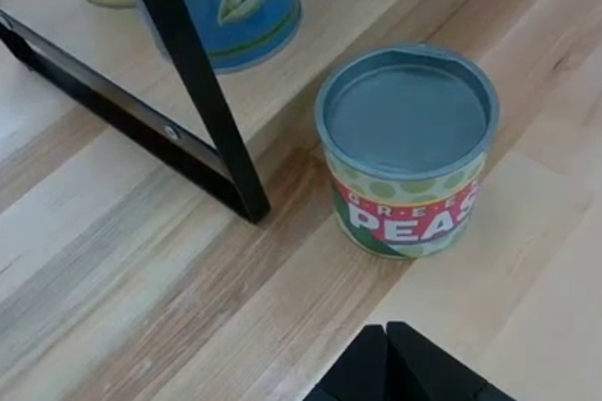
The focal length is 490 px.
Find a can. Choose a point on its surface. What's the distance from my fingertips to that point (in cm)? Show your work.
Where the fingertips would meet: at (383, 346), depth ≈ 11.0 cm
Can: at (409, 108), depth ≈ 18.0 cm
Forward = object depth - fingertip depth = 18.0 - 11.0 = 7.0 cm
Right of the fingertips ≈ 1.6 cm
Down from the fingertips ≈ -7.5 cm
Straight-line distance = √(forward² + right² + down²) = √(7.0² + 1.6² + (-7.5)²) = 10.4 cm
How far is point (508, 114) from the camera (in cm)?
23.9
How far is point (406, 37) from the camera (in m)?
0.26
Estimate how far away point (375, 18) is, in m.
0.21
